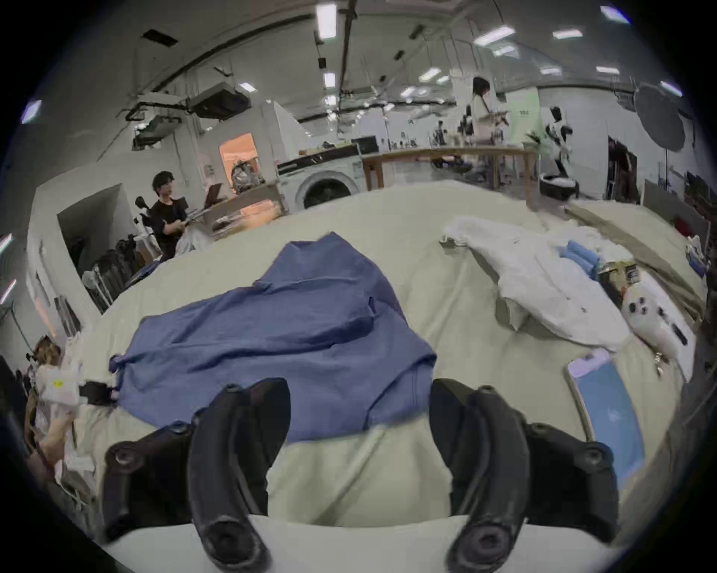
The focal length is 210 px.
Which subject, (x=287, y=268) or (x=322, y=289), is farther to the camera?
(x=287, y=268)

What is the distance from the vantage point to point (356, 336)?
9.39 inches

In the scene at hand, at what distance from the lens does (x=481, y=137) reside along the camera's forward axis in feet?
9.406

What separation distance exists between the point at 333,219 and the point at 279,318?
44.9 centimetres

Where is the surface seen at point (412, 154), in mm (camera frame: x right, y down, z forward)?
(387, -939, 1291)

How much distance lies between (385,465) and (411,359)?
0.099 metres

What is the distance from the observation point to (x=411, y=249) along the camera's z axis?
1.279ft

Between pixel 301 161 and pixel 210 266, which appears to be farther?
pixel 301 161

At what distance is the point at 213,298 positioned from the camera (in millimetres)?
383

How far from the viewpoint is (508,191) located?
2.676 metres

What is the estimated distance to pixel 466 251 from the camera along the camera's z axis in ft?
1.104

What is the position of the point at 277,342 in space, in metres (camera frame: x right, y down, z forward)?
(-0.102, 0.071, 0.250)

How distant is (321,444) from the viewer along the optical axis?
0.154m

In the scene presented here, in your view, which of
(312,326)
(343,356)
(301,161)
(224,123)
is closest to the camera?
(343,356)

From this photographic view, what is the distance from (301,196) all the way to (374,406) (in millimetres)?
1495

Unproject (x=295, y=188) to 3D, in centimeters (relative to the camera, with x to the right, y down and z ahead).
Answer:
(-43.7, -69.0, 134.4)

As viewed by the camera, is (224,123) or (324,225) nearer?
(324,225)

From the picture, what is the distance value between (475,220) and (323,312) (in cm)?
33.0

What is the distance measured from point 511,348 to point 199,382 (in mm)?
390

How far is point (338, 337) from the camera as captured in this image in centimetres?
24.0

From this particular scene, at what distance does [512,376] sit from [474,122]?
4421 mm

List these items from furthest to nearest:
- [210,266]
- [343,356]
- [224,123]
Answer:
1. [224,123]
2. [210,266]
3. [343,356]

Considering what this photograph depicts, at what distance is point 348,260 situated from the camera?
37.2cm
